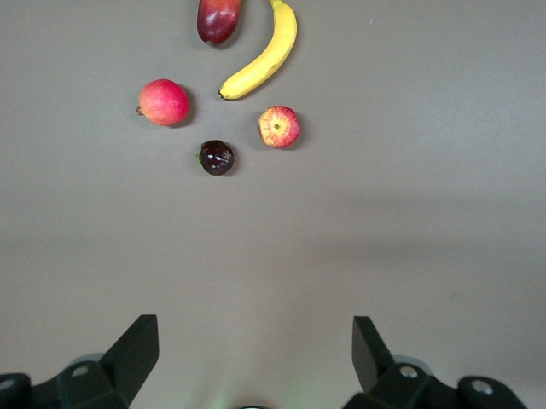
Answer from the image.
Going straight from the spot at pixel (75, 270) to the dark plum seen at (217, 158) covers 378 millimetres.
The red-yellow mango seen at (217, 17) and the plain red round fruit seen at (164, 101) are 158 millimetres apart.
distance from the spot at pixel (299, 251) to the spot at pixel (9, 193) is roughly 566 millimetres
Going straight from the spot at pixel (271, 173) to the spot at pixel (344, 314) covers 312 millimetres.
